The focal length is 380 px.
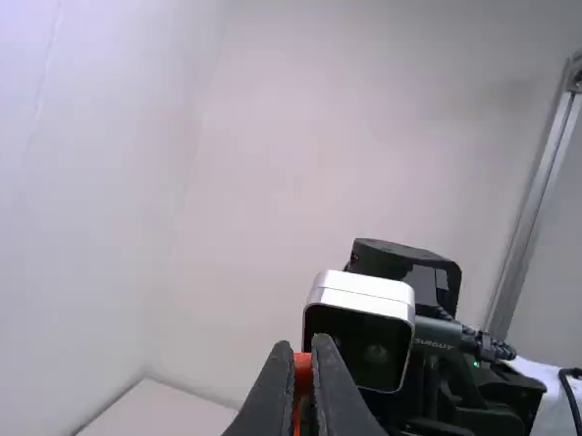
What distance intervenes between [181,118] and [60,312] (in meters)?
0.463

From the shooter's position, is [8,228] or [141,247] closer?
[8,228]

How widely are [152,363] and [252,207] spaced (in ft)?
1.631

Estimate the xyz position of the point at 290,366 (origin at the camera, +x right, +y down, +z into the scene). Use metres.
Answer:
(0.000, 0.029, 0.075)

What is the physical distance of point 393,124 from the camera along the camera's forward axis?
34.51 inches

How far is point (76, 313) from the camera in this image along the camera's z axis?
692 millimetres

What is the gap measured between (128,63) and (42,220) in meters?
0.294

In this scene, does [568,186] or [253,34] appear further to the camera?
[253,34]

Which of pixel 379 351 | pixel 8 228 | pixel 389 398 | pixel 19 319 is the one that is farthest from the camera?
pixel 19 319

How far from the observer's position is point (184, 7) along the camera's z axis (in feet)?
2.511

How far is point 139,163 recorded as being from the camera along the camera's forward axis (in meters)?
0.764

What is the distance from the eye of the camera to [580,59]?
730 millimetres

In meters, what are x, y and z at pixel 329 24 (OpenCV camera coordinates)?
(0.089, -0.451, 0.887)

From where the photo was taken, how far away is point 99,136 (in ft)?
2.075

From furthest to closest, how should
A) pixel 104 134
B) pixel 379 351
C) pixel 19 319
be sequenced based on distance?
pixel 104 134
pixel 19 319
pixel 379 351

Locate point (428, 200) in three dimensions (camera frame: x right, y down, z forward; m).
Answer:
(0.317, -0.041, 0.874)

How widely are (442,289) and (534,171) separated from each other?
0.724m

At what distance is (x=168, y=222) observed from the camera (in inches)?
36.89

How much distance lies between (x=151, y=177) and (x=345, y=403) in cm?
82.2

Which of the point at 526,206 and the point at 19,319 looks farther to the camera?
the point at 526,206

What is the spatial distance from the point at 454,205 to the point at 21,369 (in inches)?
34.51

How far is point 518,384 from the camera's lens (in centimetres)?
24.3

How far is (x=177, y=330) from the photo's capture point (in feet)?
3.279
